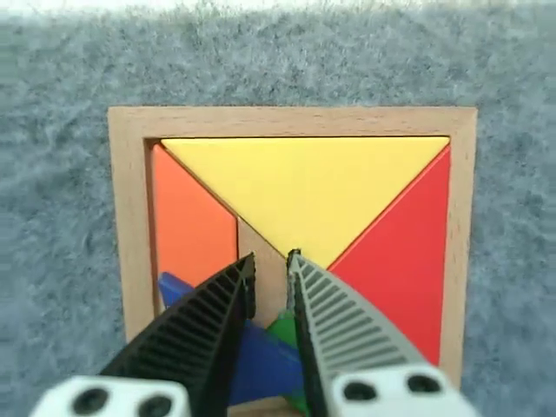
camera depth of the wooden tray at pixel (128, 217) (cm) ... 12.4
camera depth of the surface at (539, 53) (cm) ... 14.1
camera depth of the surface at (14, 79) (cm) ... 12.1
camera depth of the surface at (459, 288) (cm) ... 14.1
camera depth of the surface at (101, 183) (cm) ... 12.9
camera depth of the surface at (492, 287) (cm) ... 15.2
